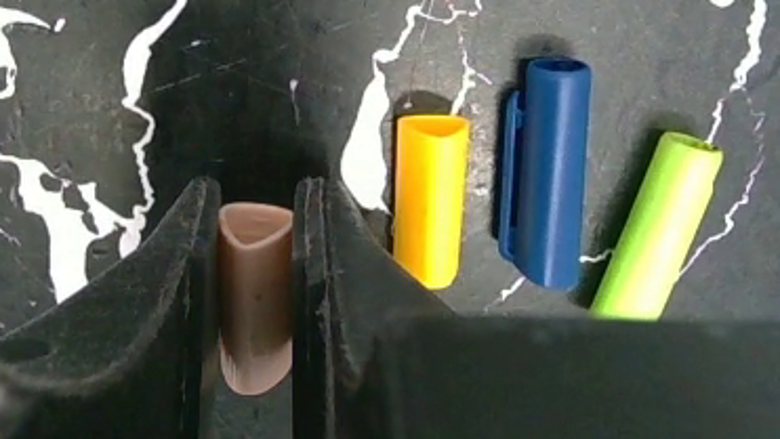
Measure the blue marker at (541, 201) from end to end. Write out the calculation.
Actual size ≈ 4.1 cm
Edges: (536, 283), (550, 57)
Size in the image = √((550 − 536)² + (283 − 57)²) = 226 px
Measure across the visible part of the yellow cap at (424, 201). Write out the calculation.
Actual size ≈ 1.2 cm
Edges: (395, 199), (464, 204)
Size in the image = √((464 − 395)² + (204 − 199)²) = 69 px
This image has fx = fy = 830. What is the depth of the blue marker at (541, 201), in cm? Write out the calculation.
Depth = focal length × actual size ÷ size in the image = 830 × 4.1 ÷ 226 = 15.1 cm
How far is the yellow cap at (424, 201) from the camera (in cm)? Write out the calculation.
Depth = focal length × actual size ÷ size in the image = 830 × 1.2 ÷ 69 = 14.4 cm
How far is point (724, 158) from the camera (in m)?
0.16
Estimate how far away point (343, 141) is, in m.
0.15
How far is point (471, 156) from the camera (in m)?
0.15
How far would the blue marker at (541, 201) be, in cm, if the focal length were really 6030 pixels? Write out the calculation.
Depth = focal length × actual size ÷ size in the image = 6030 × 4.1 ÷ 226 = 109.4 cm
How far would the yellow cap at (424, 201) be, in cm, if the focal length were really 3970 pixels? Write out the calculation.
Depth = focal length × actual size ÷ size in the image = 3970 × 1.2 ÷ 69 = 69.0 cm
